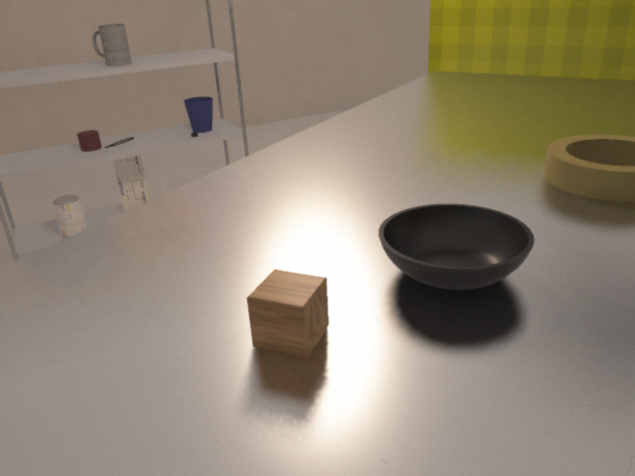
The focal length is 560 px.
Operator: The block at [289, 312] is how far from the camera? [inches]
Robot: 10.6 in
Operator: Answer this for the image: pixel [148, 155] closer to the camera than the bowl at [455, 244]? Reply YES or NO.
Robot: NO
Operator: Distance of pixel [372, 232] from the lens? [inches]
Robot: 16.0 in
